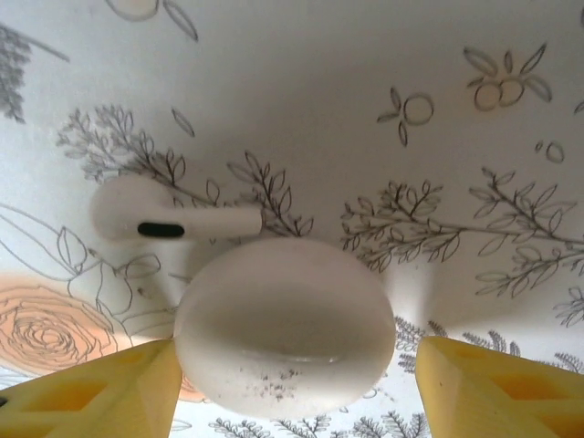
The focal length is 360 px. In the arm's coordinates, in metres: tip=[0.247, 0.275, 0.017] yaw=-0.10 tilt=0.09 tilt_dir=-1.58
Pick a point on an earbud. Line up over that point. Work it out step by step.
Earbud: at (132, 205)
Going straight down, the gripper lands at: (299, 354)
Gap right in the picture ≈ -0.030 m
Gap up in the picture ≈ 0.048 m
Picture right, in the arm's axes = (cos(yaw), sin(yaw)) = (cos(-0.10), sin(-0.10)) = (0.995, -0.100)
Picture up, in the arm's axes = (-sin(yaw), cos(yaw)) = (0.100, 0.995)
Move = gap right × picture right + gap up × picture up = -0.030 × (0.995, -0.100) + 0.048 × (0.100, 0.995) = (-0.025, 0.051) m
Goal = tip + move = (0.247, 0.275) + (-0.025, 0.051) = (0.222, 0.326) m
Length of the move = √((-0.025)² + 0.051²) = 0.057 m
Lined up before the move (within 0.02 m)? 0.057 ≥ 0.02, so no
